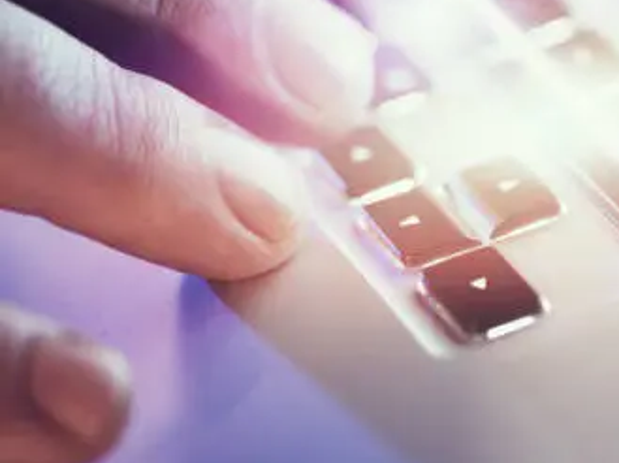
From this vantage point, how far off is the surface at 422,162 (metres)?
0.267

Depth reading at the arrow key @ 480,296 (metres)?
0.247

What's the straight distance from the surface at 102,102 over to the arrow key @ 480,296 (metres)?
0.043

